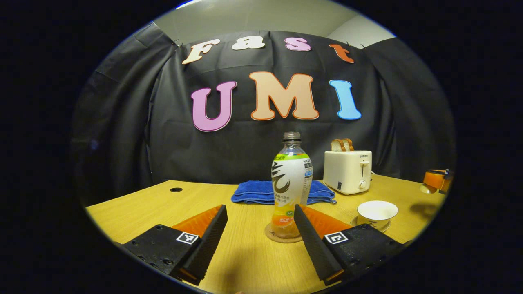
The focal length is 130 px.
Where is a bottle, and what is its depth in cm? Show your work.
Position in the image: (291, 170)
Opposite edges: (272, 185), (310, 185)
Span in the image = 310 − 272 = 38 px
Actual span ≈ 5.6 cm
Distance = focal length × actual span / span in the image = 130 × 5.6 / 38 = 19.2 cm
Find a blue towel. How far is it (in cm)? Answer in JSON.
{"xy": [253, 192], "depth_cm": 41.6}
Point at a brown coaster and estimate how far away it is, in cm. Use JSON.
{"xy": [269, 233], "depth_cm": 21.0}
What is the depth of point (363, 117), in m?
0.615
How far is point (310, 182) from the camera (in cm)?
18.3
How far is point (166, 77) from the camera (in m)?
0.608
